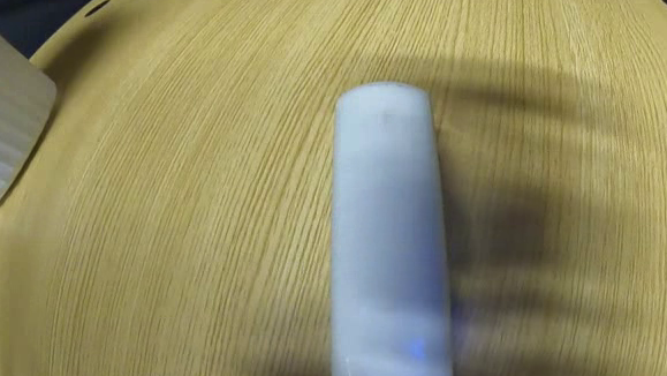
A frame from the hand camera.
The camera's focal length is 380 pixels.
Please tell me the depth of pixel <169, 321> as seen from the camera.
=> ~0.154 m.
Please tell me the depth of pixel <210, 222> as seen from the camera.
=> ~0.171 m.
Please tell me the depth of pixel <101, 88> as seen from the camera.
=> ~0.257 m.
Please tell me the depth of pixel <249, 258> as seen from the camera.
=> ~0.157 m.
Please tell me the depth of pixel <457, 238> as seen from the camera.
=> ~0.140 m.
